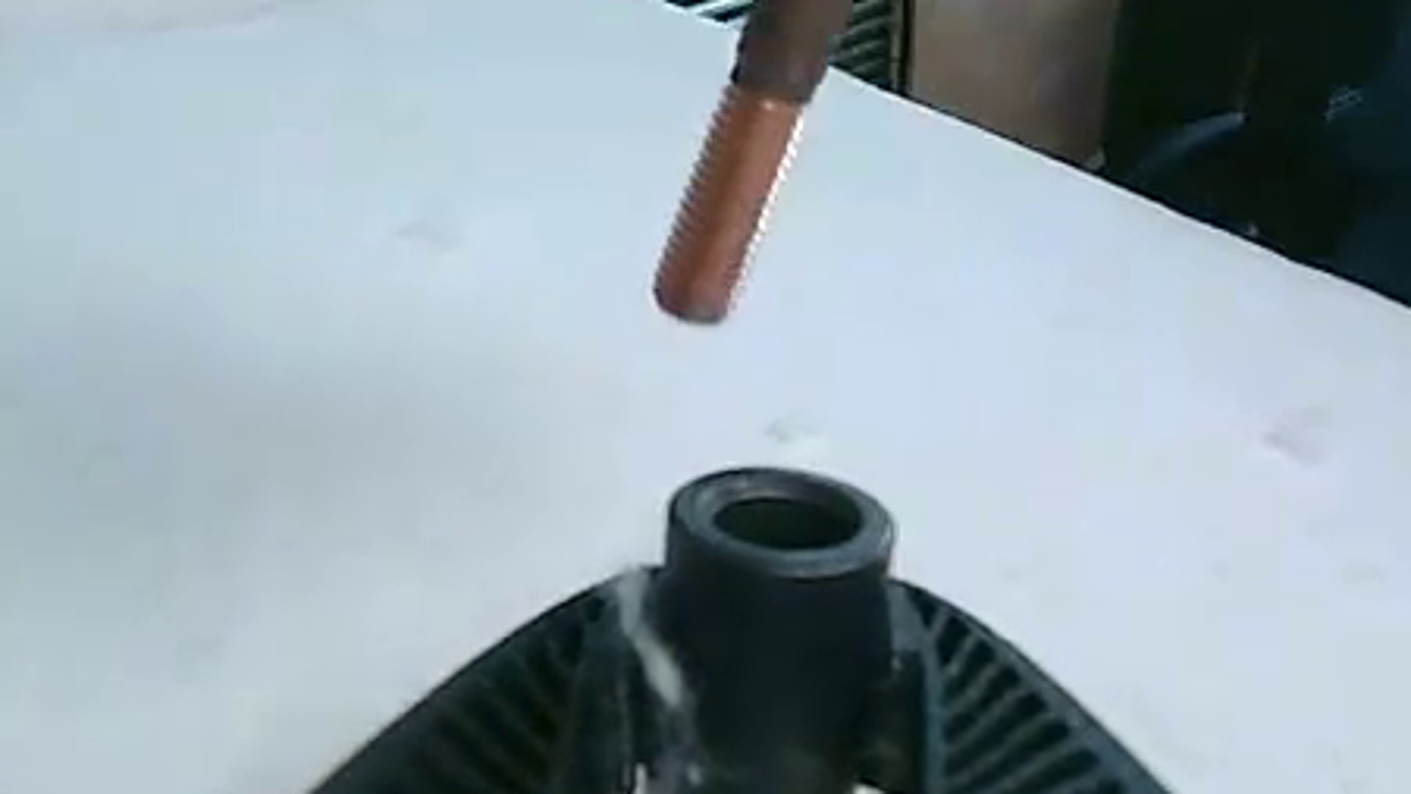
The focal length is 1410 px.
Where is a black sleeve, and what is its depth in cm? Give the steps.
Pixel: (772, 685)
Endpoints: (640, 666), (879, 732)
Size in pixels = √((879 - 640)² + (732 - 666)²) = 248 px
Actual size ≈ 2.1 cm
Depth = focal length × actual size / size in pixels = 1410 × 2.1 / 248 = 11.9 cm
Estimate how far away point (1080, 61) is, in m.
1.888
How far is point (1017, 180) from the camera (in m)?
0.482
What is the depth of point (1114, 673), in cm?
29.9
